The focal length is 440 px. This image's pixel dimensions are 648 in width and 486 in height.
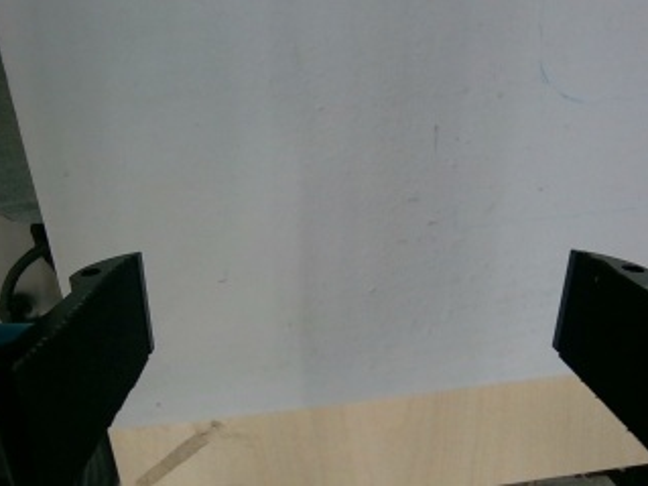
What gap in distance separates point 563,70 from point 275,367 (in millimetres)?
260

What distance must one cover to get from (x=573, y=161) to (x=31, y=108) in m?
0.325

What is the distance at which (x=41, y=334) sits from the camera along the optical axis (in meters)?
0.063

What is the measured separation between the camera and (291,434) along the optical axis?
341mm

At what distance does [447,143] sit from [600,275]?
196 mm

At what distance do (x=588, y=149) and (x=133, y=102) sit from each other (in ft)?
0.913

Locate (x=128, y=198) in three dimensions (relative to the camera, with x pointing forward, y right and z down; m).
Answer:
(0.254, -0.115, -0.026)

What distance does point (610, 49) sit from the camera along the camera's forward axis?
27.0 cm

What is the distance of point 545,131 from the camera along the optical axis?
27.9 cm

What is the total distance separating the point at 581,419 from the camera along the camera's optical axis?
0.375m

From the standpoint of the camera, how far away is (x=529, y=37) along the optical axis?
261 mm

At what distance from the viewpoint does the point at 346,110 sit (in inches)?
10.14

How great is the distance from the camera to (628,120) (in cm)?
28.4

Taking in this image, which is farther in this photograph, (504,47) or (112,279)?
(504,47)

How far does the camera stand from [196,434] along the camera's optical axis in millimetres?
329

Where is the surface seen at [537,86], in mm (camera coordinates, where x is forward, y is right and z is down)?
(270, 128, -94)

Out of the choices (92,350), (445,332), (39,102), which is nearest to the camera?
(92,350)

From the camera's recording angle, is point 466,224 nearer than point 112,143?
No

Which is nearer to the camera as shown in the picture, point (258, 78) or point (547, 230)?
point (258, 78)

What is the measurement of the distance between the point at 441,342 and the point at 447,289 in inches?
1.57

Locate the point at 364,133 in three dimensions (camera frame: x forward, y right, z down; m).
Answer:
(0.263, 0.024, -0.065)

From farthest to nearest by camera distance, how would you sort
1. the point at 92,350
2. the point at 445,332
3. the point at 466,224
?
the point at 445,332 > the point at 466,224 > the point at 92,350

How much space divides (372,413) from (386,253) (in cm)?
13.9
